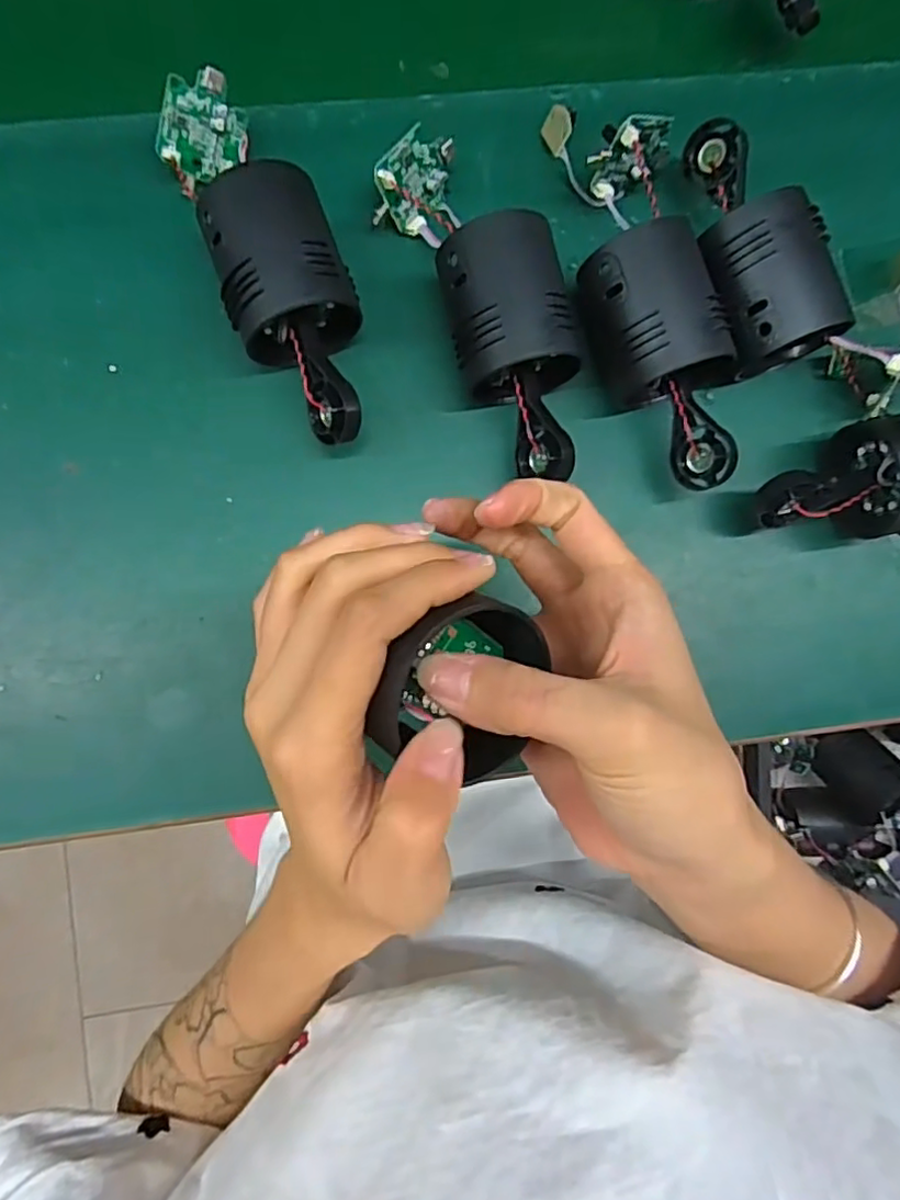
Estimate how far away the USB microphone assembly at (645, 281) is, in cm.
31.7
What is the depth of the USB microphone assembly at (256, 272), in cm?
30.5
